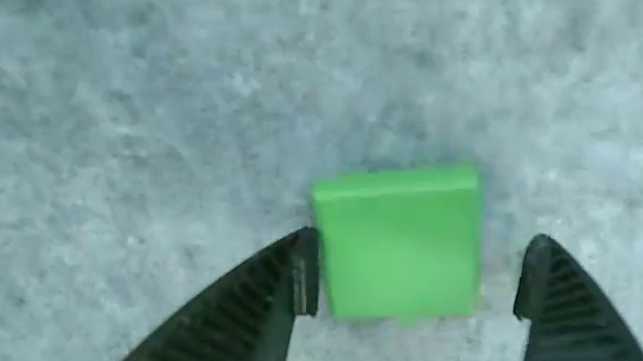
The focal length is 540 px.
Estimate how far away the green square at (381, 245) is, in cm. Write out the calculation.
True span ≈ 3.4 cm
Opposite edges: (321, 251), (479, 238)
Apparent span = √((479 − 321)² + (251 − 238)²) = 159 px
Depth = focal length × true span ÷ apparent span = 540 × 3.4 ÷ 159 = 11.5 cm
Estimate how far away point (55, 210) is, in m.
0.128
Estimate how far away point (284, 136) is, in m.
0.117
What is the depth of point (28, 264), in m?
0.136
